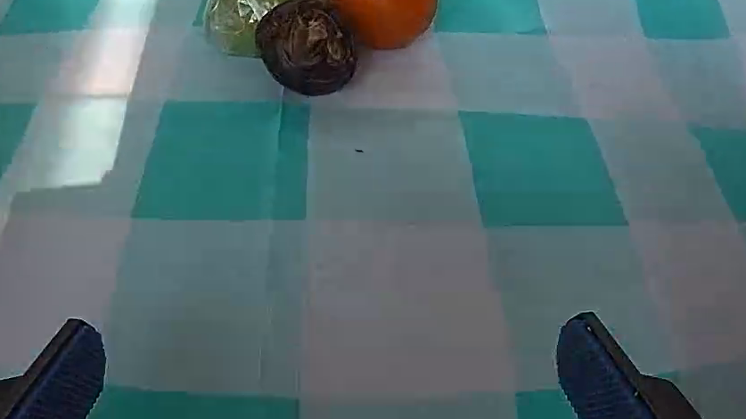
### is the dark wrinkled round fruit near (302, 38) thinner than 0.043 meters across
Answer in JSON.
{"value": true}

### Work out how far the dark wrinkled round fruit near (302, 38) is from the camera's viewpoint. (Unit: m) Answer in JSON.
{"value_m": 0.196}

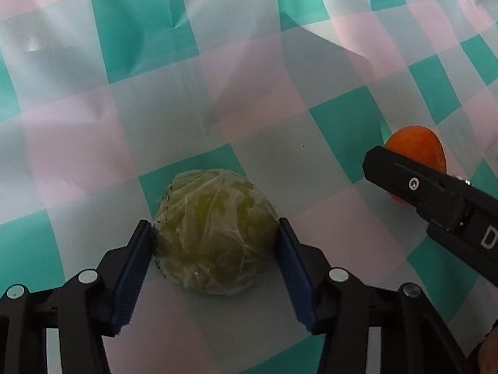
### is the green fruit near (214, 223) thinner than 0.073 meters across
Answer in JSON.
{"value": true}

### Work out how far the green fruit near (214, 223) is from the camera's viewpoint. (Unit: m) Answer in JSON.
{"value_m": 0.097}

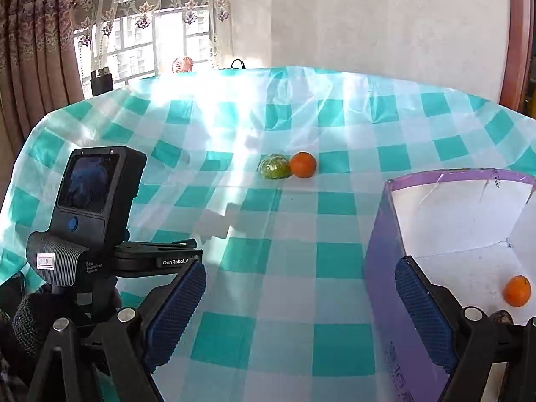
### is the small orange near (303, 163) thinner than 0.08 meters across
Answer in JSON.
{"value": true}

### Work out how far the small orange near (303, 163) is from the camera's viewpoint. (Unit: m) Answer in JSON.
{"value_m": 0.431}

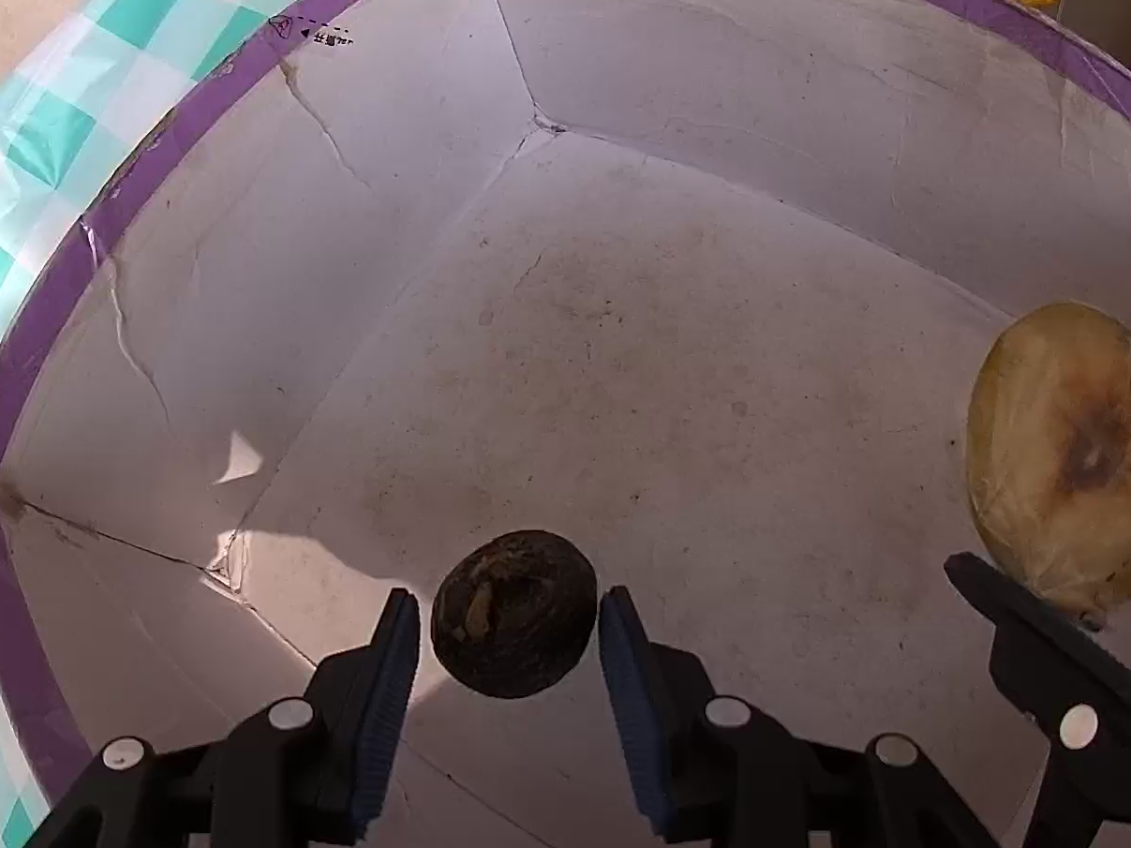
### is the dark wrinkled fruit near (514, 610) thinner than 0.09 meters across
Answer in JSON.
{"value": true}

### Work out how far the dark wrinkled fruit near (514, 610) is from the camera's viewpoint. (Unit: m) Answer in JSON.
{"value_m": 0.117}

